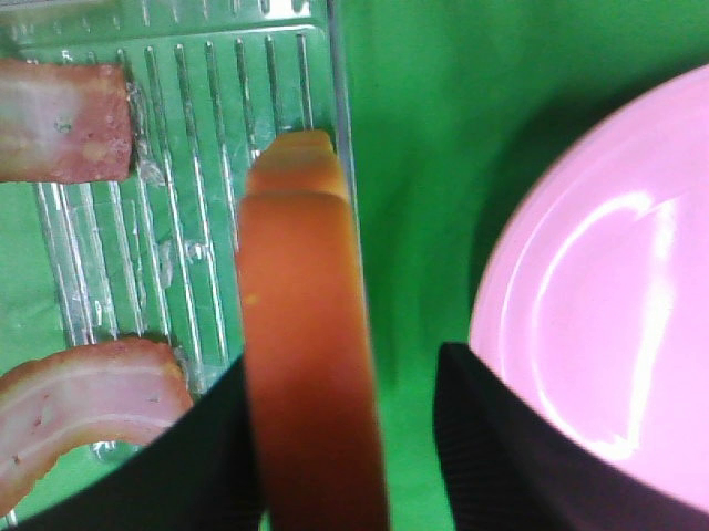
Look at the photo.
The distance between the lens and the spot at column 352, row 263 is 0.084 m.
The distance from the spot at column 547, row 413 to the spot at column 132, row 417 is 0.167 m.
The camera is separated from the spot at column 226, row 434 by 0.082 m.
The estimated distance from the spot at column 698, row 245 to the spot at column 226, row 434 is 0.186 m.
